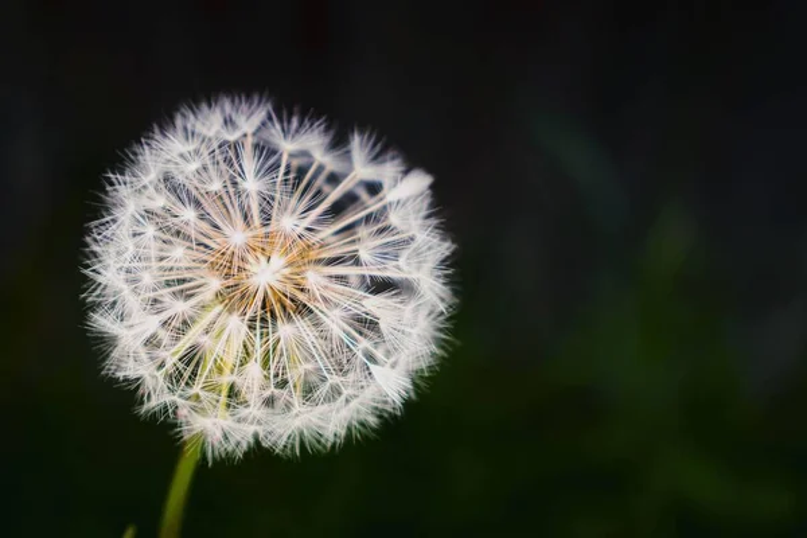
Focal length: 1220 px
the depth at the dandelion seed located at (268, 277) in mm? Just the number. 143
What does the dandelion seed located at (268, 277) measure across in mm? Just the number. 44
